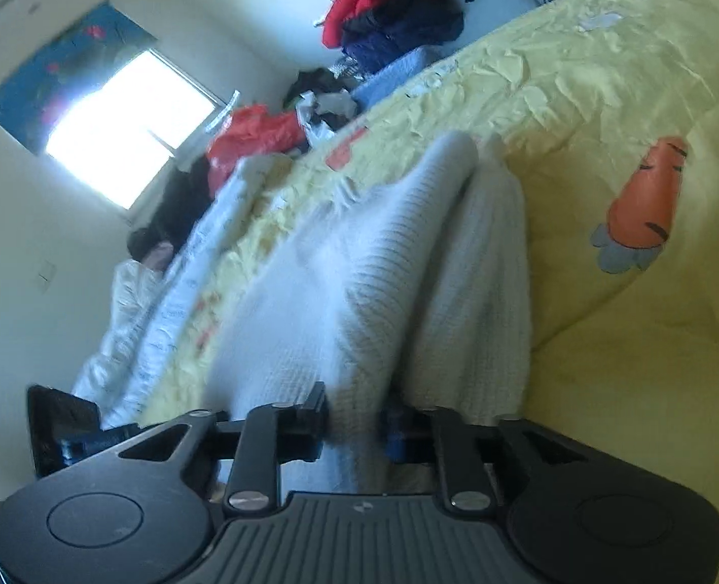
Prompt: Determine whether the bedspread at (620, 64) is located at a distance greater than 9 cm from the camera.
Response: Yes

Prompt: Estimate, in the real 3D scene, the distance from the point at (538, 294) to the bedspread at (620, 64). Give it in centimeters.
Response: 23 cm

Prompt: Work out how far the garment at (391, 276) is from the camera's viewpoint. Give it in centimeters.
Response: 14 cm

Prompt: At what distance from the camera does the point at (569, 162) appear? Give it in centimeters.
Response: 21 cm

